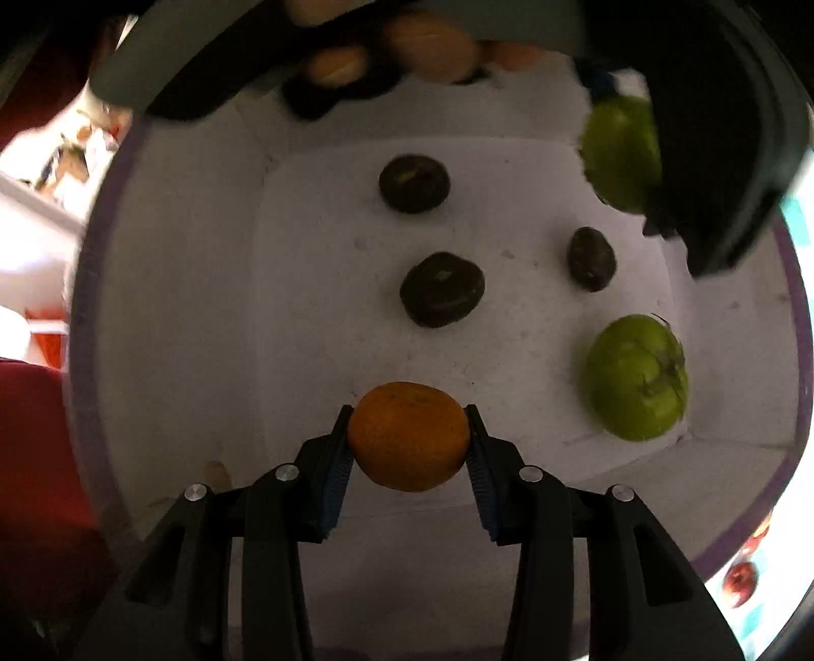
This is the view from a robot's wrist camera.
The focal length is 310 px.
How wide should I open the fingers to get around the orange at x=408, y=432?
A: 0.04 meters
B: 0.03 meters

A: 0.04 meters

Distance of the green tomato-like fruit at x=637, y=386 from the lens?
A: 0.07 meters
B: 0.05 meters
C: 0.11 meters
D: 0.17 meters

C: 0.11 meters

